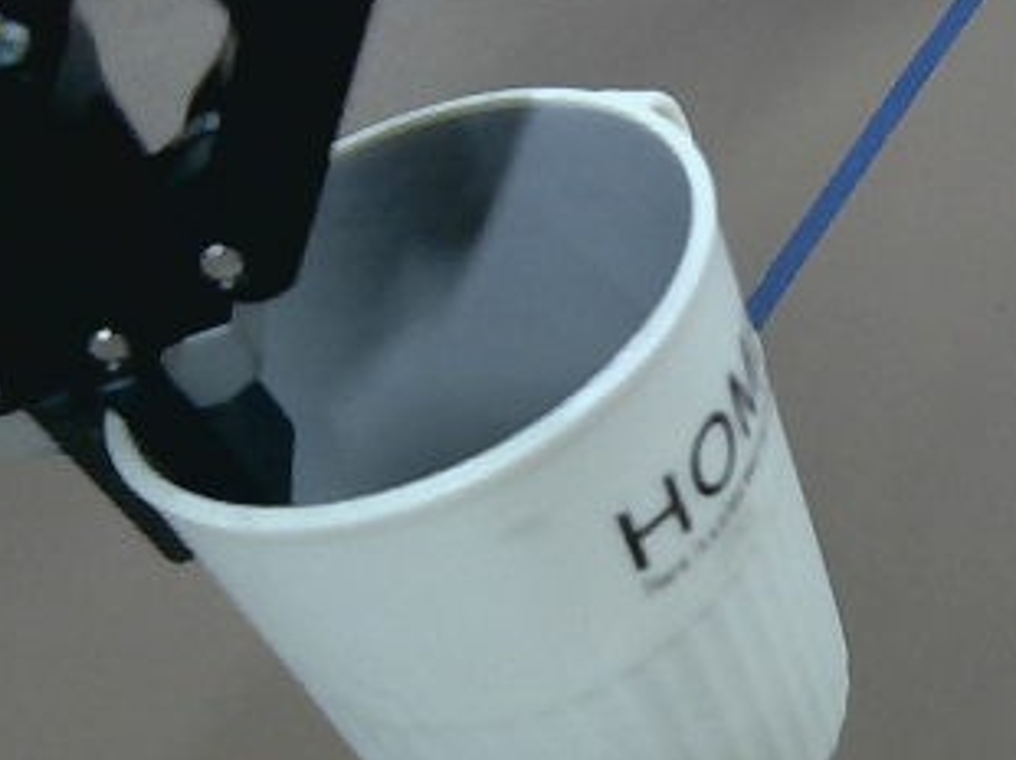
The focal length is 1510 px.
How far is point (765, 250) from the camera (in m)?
0.527
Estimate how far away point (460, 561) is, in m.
0.185
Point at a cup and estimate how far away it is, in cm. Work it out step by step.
Location: (542, 578)
Edges: (311, 693), (750, 328)
Apparent size = √((750 − 311)² + (693 − 328)²) = 571 px
Real size ≈ 7.8 cm
Distance = focal length × real size ÷ apparent size = 1510 × 7.8 ÷ 571 = 20.6 cm
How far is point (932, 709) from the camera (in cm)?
42.4
